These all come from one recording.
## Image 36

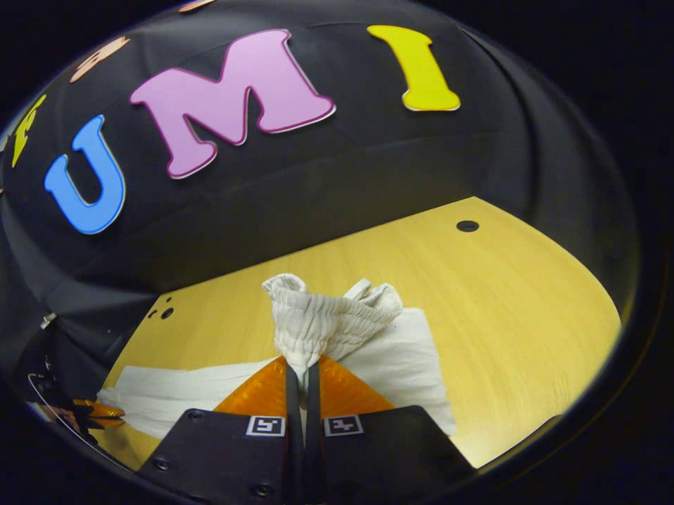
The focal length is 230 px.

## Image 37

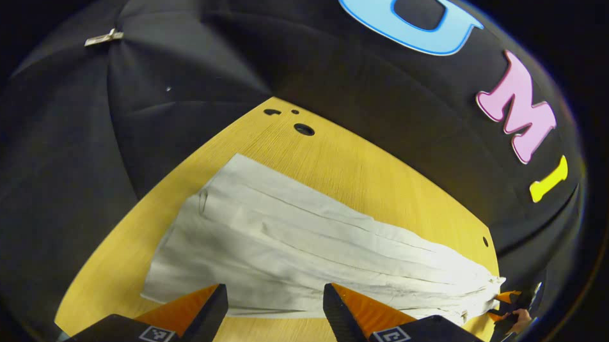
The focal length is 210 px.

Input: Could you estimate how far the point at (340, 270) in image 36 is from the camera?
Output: The camera is 41.4cm from the point at (340, 270) in image 36.
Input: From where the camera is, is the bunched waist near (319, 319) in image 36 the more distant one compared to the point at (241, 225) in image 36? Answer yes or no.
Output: No.
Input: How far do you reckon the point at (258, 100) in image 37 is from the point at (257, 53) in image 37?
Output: approx 19.4cm
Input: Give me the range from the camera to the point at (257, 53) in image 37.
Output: It's about 48.7cm away.
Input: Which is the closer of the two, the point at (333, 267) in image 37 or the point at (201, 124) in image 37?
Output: The closer one is the point at (333, 267) in image 37.
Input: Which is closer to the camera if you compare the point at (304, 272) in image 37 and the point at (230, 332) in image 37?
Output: The point at (230, 332) in image 37 is in front.
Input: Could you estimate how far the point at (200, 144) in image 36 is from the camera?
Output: 31.2cm from the camera.
